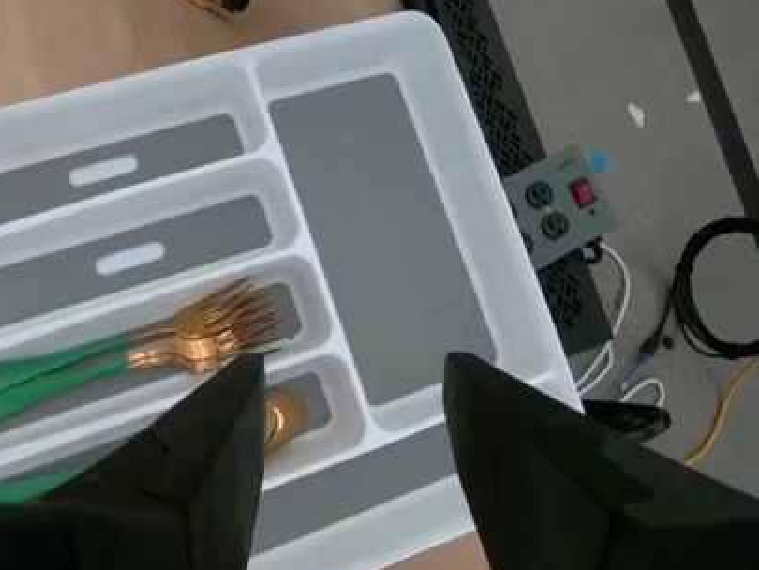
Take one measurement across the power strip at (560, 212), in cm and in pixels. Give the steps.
Real span: about 10.9 cm
Edges: (536, 163), (579, 249)
Span in the image = sqrt((579 - 536)^2 + (249 - 163)^2) = 96 px
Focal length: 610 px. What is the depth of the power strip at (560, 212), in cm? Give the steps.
Distance from the camera = focal length * real span / span in the image = 610 * 10.9 / 96 = 69.3 cm
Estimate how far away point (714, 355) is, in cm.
130.5
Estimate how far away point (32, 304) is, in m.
0.363
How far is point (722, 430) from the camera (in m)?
1.353
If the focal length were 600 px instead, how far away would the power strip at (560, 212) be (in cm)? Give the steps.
Distance from the camera = focal length * real span / span in the image = 600 * 10.9 / 96 = 68.1 cm
